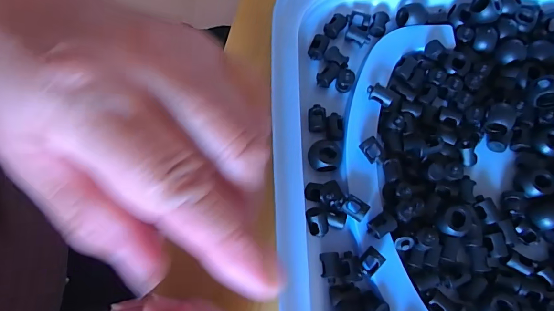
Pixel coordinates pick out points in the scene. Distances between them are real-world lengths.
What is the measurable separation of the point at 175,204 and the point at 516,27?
0.231 metres

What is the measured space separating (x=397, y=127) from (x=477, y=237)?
0.070 metres

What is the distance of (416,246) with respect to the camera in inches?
7.27

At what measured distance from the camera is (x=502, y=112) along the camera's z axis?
19.4 cm

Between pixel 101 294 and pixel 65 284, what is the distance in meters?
0.022

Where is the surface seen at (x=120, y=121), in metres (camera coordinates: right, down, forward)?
(-0.041, -0.009, 0.096)

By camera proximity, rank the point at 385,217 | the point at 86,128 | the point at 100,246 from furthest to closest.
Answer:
the point at 385,217 > the point at 100,246 > the point at 86,128

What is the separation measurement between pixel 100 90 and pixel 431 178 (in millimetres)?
163

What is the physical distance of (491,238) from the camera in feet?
0.620

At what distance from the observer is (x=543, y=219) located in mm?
190

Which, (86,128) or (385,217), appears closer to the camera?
(86,128)

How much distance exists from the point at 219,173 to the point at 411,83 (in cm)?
15.1

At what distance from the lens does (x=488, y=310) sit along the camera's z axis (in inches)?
7.02

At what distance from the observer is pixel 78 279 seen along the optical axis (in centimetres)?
22.7

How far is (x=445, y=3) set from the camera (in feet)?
0.760

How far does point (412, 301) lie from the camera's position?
181 millimetres

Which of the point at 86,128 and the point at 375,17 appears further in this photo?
the point at 375,17

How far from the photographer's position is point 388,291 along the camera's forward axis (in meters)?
0.181

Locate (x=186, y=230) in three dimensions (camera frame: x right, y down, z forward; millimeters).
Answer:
(-24, 20, 100)

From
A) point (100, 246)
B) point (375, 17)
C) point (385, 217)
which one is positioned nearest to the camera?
point (100, 246)

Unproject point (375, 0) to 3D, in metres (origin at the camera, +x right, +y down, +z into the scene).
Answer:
(0.062, -0.098, 0.233)

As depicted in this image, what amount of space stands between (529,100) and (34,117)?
23.1 cm

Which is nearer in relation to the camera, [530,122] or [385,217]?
[385,217]
